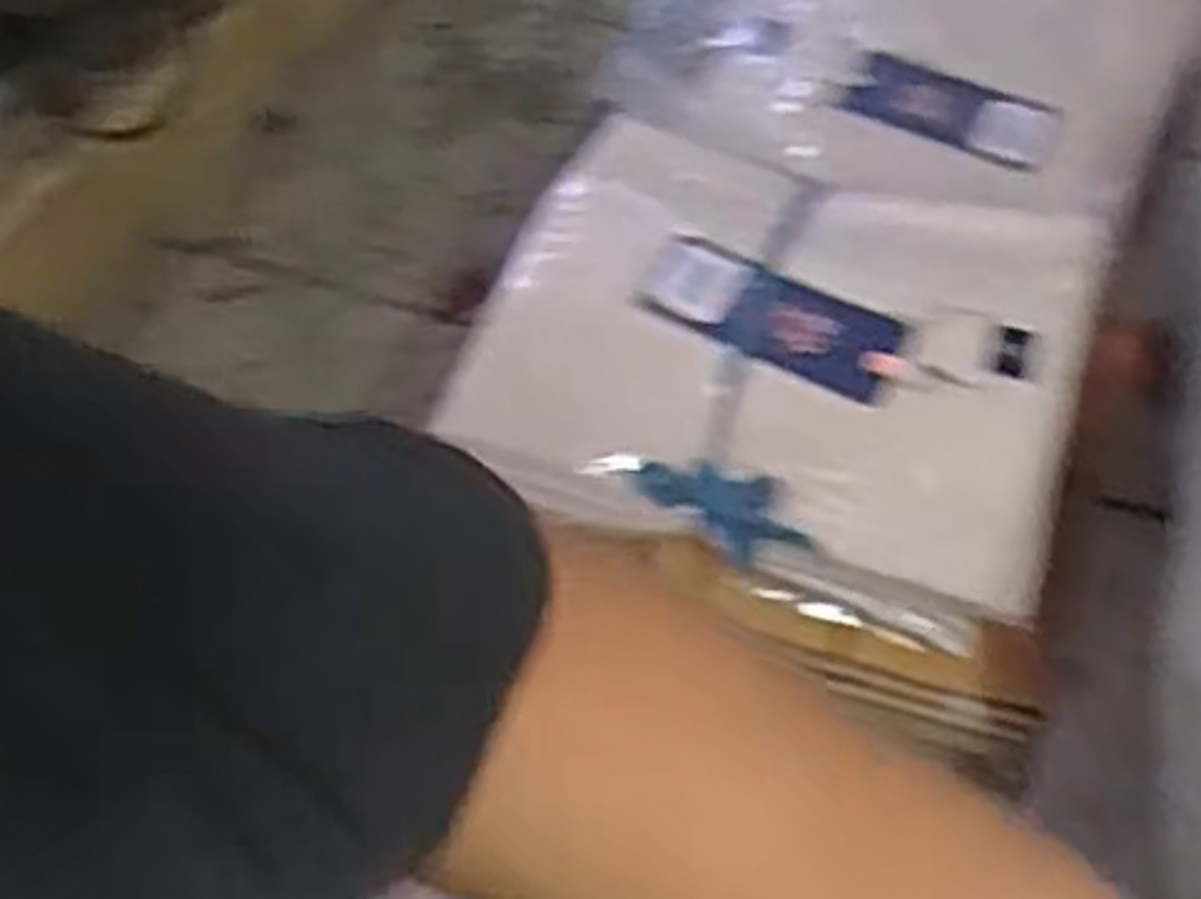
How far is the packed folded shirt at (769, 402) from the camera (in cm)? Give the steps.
Edge pixels: (482, 308), (1070, 441)
Actual size ≈ 27.8 cm
Size in the image = sqrt((1070 - 482)^2 + (441 - 308)^2) = 603 px
Focal length ≈ 1450 px
Depth = focal length * actual size / size in the image = 1450 * 27.8 / 603 = 66.8 cm
